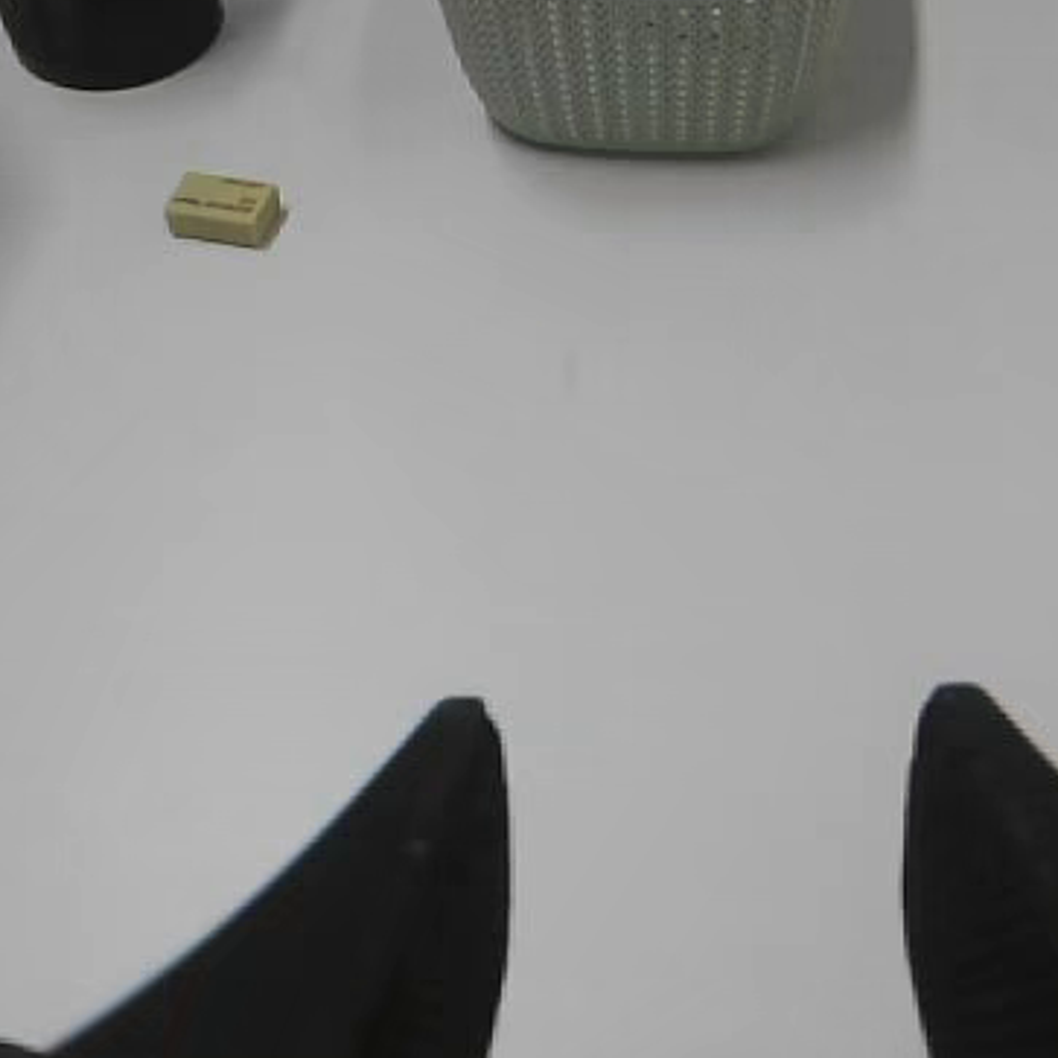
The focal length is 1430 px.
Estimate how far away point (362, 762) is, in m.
0.375
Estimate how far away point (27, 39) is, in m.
0.528
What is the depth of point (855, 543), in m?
0.421
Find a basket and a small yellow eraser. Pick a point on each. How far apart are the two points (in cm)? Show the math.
Basket: at (616, 27), depth ≈ 47.0 cm
Small yellow eraser: at (214, 208), depth ≈ 48.4 cm
Offset across the image ≈ 14.8 cm
Depth offset = 48.4 − 47.0 = 1.4 cm
Distance = √(offset across the image² + depth offset²) = √(14.8² + 1.4²) = 14.9 cm
